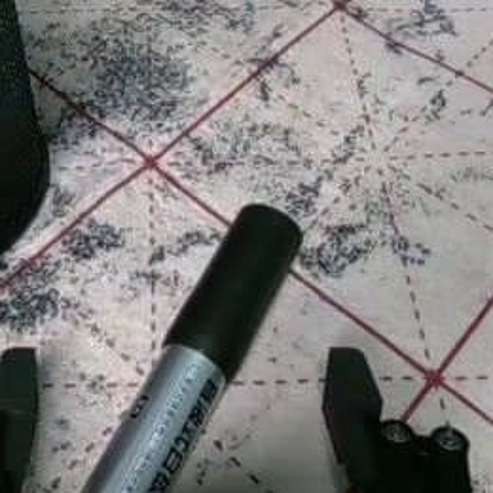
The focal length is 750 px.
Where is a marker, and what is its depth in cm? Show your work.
Location: (209, 340)
Edge pixels: (154, 371), (216, 405)
Span in pixels = sqrt((216 - 154)^2 + (405 - 371)^2) = 71 px
Physical span ≈ 1.6 cm
Distance = focal length * physical span / span in pixels = 750 * 1.6 / 71 = 16.9 cm
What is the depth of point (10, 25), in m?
0.18
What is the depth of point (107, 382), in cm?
19.0
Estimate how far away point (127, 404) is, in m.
0.18
